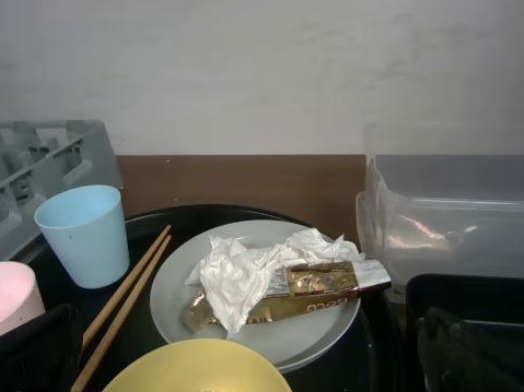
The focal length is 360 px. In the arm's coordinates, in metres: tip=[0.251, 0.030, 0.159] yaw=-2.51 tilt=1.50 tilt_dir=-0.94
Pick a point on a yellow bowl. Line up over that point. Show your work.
Yellow bowl: at (199, 365)
Spot straight below the gripper: below the picture
Offset right in the picture ≈ -0.043 m
Offset up in the picture ≈ 0.086 m
Picture right, in the arm's axes = (cos(yaw), sin(yaw)) = (cos(-2.51), sin(-2.51)) = (-0.807, -0.590)
Picture up, in the arm's axes = (-sin(yaw), cos(yaw)) = (0.590, -0.807)
Move = offset right × picture right + offset up × picture up = -0.043 × (-0.807, -0.590) + 0.086 × (0.590, -0.807) = (0.085, -0.044) m
Target = tip + move = (0.251, 0.030) + (0.085, -0.044) = (0.336, -0.014) m
Distance to move = √(0.085² + (-0.044)²) = 0.096 m
Already lined up (within 0.02 m)? 0.096 ≥ 0.02, so no
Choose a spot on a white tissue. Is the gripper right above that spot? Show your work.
White tissue: at (233, 272)
Spot straight below the gripper: below the picture
Offset right in the picture ≈ -0.023 m
Offset up in the picture ≈ 0.172 m
Picture right, in the arm's axes = (cos(yaw), sin(yaw)) = (cos(-2.51), sin(-2.51)) = (-0.807, -0.590)
Picture up, in the arm's axes = (-sin(yaw), cos(yaw)) = (0.590, -0.807)
Move = offset right × picture right + offset up × picture up = -0.023 × (-0.807, -0.590) + 0.172 × (0.590, -0.807) = (0.120, -0.125) m
Target = tip + move = (0.251, 0.030) + (0.120, -0.125) = (0.371, -0.095) m
Distance to move = √(0.120² + (-0.125)²) = 0.173 m
Lined up (within 0.02 m)? 0.173 ≥ 0.02, so no
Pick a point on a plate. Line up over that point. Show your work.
Plate: at (291, 341)
Spot straight below the gripper: below the picture
Offset right in the picture ≈ 0.022 m
Offset up in the picture ≈ 0.125 m
Picture right, in the arm's axes = (cos(yaw), sin(yaw)) = (cos(-2.51), sin(-2.51)) = (-0.807, -0.590)
Picture up, in the arm's axes = (-sin(yaw), cos(yaw)) = (0.590, -0.807)
Move = offset right × picture right + offset up × picture up = 0.022 × (-0.807, -0.590) + 0.125 × (0.590, -0.807) = (0.056, -0.114) m
Target = tip + move = (0.251, 0.030) + (0.056, -0.114) = (0.307, -0.084) m
Distance to move = √(0.056² + (-0.114)²) = 0.127 m
Already lined up (within 0.02 m)? 0.127 ≥ 0.02, so no
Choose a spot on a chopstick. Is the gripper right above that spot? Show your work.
Chopstick: at (124, 310)
Spot straight below the gripper: below the picture
Offset right in the picture ≈ -0.125 m
Offset up in the picture ≈ 0.163 m
Picture right, in the arm's axes = (cos(yaw), sin(yaw)) = (cos(-2.51), sin(-2.51)) = (-0.807, -0.590)
Picture up, in the arm's axes = (-sin(yaw), cos(yaw)) = (0.590, -0.807)
Move = offset right × picture right + offset up × picture up = -0.125 × (-0.807, -0.590) + 0.163 × (0.590, -0.807) = (0.197, -0.058) m
Target = tip + move = (0.251, 0.030) + (0.197, -0.058) = (0.448, -0.028) m
Distance to move = √(0.197² + (-0.058)²) = 0.205 m
Lined up (within 0.02 m)? 0.205 ≥ 0.02, so no
